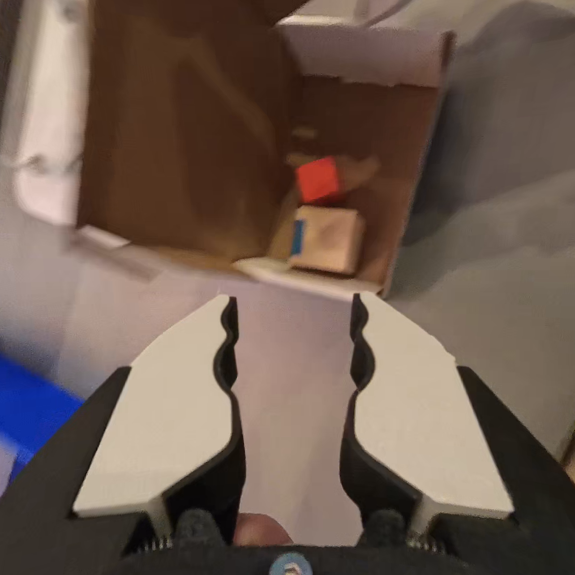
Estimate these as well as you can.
### Compare the depth of the spot at pixel [186, 78] and the spot at pixel [450, 25]. Which is farther? Format: JSON
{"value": "spot at pixel [450, 25]"}

### From the camera's point of view, which is nearer: the spot at pixel [201, 186] or the open white mailer box at [369, 56]? Format: JSON
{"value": "spot at pixel [201, 186]"}

### Is the separation between the red cube at [316, 179] and the camera under 60 cm? Format: JSON
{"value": true}

### What's the depth of the spot at pixel [15, 41] in this frame (cm)? Format: JSON
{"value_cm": 39.9}

### Is the spot at pixel [319, 8] or the spot at pixel [111, 140] the nearer one? Format: JSON
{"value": "spot at pixel [111, 140]"}

### What is the depth value of the spot at pixel [130, 152] (cm)? Format: JSON
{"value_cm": 17.0}

### The red cube at [316, 179] is how far from the spot at pixel [186, 78] (cm)? Format: JSON
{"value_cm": 10.2}

